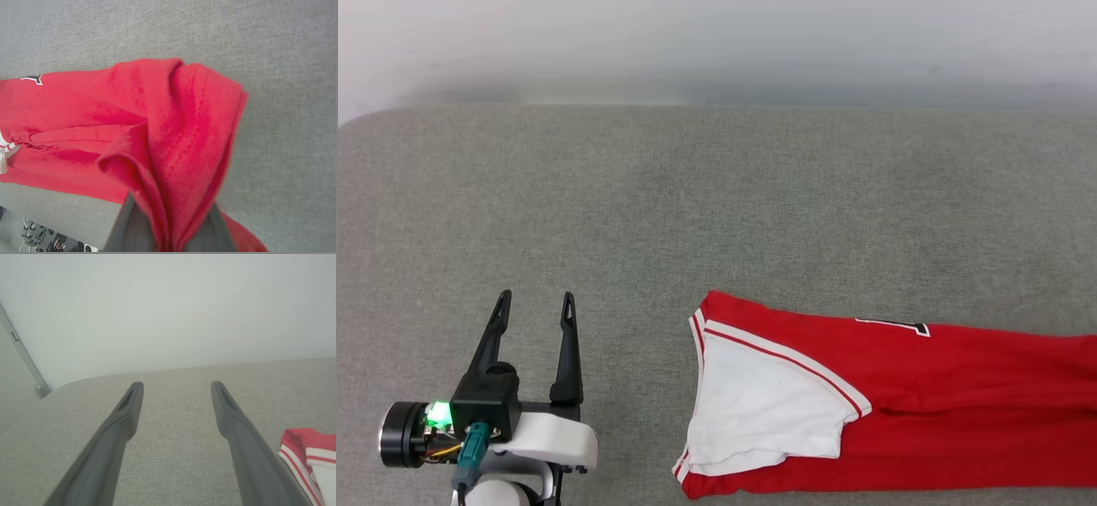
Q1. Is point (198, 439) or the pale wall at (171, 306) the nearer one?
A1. Point (198, 439)

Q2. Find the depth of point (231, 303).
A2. Approximately 20.6 inches

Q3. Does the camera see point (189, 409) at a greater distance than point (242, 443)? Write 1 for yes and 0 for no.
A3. 1

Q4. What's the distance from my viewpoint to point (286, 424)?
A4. Approximately 9.1 inches

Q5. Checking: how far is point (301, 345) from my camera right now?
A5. Approximately 22.0 inches

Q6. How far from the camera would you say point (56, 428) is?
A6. Approximately 12.6 inches

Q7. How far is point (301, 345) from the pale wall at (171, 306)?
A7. Approximately 19.0 inches

